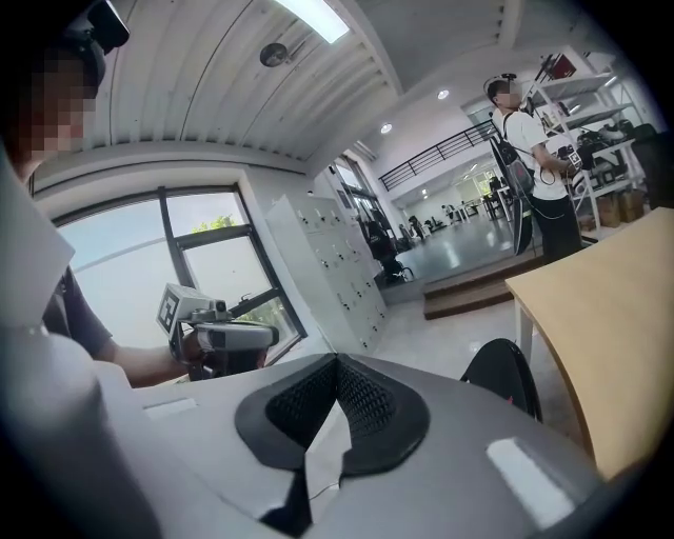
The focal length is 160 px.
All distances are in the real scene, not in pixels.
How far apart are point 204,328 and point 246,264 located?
1.81 m

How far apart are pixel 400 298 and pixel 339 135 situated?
277.9 cm

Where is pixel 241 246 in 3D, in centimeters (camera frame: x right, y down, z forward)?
(-114.8, -31.4, 174.3)

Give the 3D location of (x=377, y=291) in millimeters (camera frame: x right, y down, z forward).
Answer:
(539, 244, 2091)

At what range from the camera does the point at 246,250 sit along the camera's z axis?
5.830ft

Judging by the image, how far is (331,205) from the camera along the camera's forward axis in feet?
6.70

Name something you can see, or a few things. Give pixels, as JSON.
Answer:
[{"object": "backrest", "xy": [503, 384]}]

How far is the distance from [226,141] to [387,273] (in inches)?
121.33

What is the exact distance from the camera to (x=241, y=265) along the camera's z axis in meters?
1.68

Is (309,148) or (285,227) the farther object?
(309,148)

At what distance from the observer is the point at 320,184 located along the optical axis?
288.4 centimetres

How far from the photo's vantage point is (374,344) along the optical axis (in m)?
1.65

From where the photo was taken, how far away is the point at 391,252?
2.51 metres

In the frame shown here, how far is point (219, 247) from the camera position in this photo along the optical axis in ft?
5.07

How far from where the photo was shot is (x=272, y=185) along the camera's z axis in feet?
6.51

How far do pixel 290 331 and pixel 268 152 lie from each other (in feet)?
8.49

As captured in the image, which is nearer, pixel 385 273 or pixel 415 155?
pixel 385 273

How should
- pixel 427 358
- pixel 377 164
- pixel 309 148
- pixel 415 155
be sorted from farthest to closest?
pixel 377 164 → pixel 415 155 → pixel 309 148 → pixel 427 358
